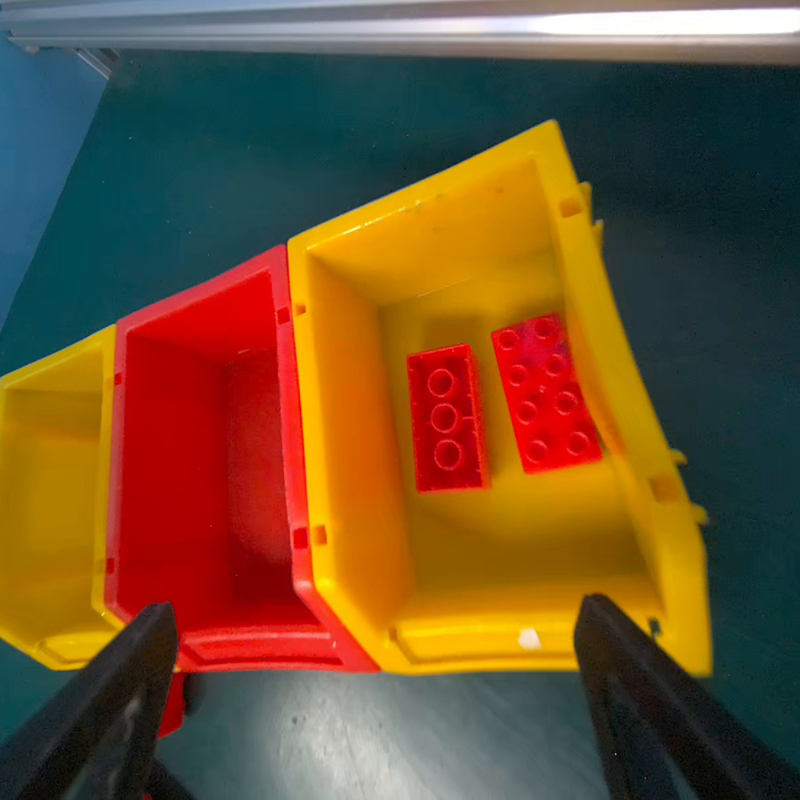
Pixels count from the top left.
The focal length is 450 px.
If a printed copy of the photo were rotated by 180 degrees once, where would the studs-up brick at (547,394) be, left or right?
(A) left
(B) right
A
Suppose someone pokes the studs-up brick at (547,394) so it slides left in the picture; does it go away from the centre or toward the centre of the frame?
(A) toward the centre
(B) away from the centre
A
